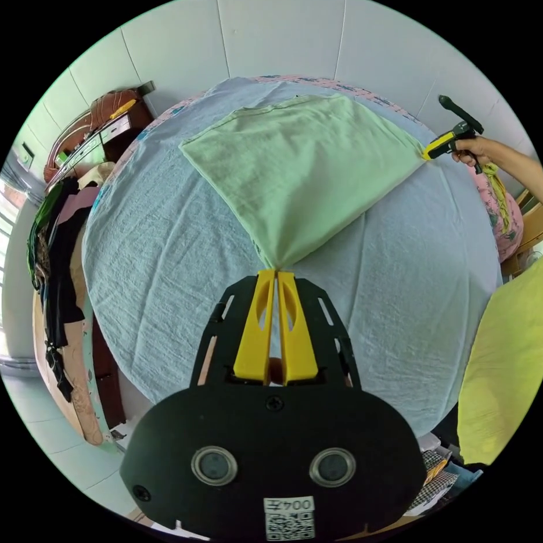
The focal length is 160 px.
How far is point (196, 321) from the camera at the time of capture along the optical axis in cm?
17.3

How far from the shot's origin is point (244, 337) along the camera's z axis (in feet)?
0.238

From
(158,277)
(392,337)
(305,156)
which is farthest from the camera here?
(305,156)

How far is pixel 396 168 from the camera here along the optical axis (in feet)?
0.723

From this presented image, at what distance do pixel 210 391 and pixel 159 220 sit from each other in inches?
9.93

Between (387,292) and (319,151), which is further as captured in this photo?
(319,151)

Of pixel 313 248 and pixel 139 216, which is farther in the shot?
pixel 139 216

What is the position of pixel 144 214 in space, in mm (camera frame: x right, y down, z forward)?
(-210, -95, 215)

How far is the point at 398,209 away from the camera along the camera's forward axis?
0.205 metres

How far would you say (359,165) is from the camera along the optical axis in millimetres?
219

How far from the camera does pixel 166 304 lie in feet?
0.585

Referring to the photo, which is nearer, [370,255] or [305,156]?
[370,255]

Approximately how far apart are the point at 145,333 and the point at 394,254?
35.0 cm

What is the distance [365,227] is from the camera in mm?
196

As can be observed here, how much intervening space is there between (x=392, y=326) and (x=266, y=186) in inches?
9.47

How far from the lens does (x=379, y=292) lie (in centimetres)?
17.5

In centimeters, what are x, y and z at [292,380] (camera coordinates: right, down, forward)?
(0.9, 4.4, 5.8)

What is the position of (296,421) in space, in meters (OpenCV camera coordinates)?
(0.008, 0.048, 0.039)

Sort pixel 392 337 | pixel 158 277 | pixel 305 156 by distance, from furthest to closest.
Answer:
1. pixel 305 156
2. pixel 158 277
3. pixel 392 337

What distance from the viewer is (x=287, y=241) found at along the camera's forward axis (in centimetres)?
17.2

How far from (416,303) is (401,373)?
9.8 cm

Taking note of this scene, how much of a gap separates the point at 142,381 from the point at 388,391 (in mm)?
328

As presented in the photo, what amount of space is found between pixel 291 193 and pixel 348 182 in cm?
9.8
